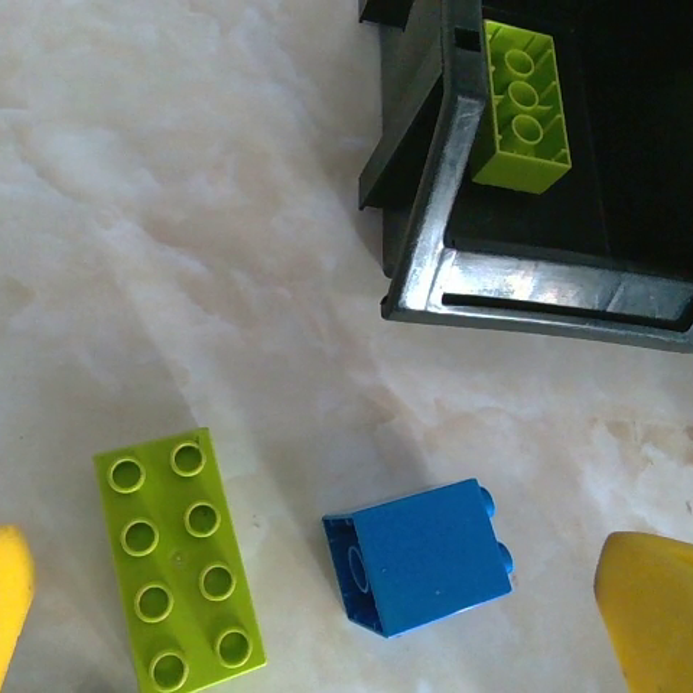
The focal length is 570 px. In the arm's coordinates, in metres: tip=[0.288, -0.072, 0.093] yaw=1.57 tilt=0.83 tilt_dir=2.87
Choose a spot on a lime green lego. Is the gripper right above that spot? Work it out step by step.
Lime green lego: pixel (195, 638)
Going straight down, the gripper lands at: (250, 555)
Offset right in the image: about -0.013 m
Offset up in the image: about -0.020 m
Image right, in the arm's axes = (cos(yaw), sin(yaw)) = (cos(1.57), sin(1.57)) = (0.001, 1.000)
Image up, in the arm's axes = (-sin(yaw), cos(yaw)) = (-1.000, 0.001)
Move = offset right * image right + offset up * image up = -0.013 * (0.001, 1.000) + (-0.020) * (-1.000, 0.001) = (0.020, -0.013) m
Target = tip + move = (0.288, -0.072) + (0.020, -0.013) = (0.308, -0.085) m
Distance to move = sqrt(0.020^2 + (-0.013)^2) = 0.024 m
Lined up (within 0.02 m)? 0.024 >= 0.02, so no
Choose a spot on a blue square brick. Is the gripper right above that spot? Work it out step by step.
Blue square brick: pixel (416, 559)
Going straight down, the gripper lands at: (250, 555)
Offset right in the image: about 0.042 m
Offset up in the image: about -0.001 m
Image right, in the arm's axes = (cos(yaw), sin(yaw)) = (cos(1.57), sin(1.57)) = (0.001, 1.000)
Image up, in the arm's axes = (-sin(yaw), cos(yaw)) = (-1.000, 0.001)
Move = offset right * image right + offset up * image up = 0.042 * (0.001, 1.000) + (-0.001) * (-1.000, 0.001) = (0.001, 0.042) m
Target = tip + move = (0.288, -0.072) + (0.001, 0.042) = (0.289, -0.030) m
Distance to move = sqrt(0.001^2 + 0.042^2) = 0.042 m
Lined up (within 0.02 m)? 0.042 >= 0.02, so no
